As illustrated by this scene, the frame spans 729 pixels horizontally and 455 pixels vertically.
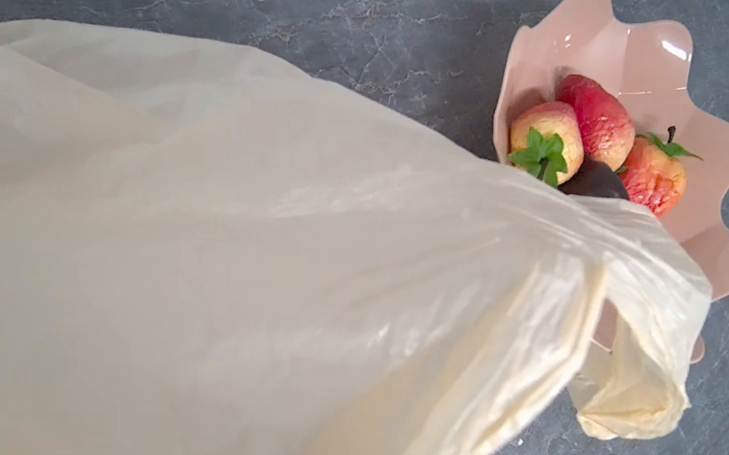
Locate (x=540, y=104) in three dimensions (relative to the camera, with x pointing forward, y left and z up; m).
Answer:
(0.374, -0.121, 0.078)

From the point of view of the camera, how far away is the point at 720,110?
0.57m

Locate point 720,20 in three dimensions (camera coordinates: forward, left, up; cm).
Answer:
(60.1, -38.1, 20.6)

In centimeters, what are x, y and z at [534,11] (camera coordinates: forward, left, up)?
(45.7, -14.1, 16.7)

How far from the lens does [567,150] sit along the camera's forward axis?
35.1 centimetres

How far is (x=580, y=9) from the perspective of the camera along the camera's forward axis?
1.293ft

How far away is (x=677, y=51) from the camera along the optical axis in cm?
42.9

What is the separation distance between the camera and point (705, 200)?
436mm

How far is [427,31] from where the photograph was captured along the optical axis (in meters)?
0.40

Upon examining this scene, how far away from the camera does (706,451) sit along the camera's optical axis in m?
0.46

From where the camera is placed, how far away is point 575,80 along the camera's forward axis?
396 millimetres

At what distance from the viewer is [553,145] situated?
347 millimetres
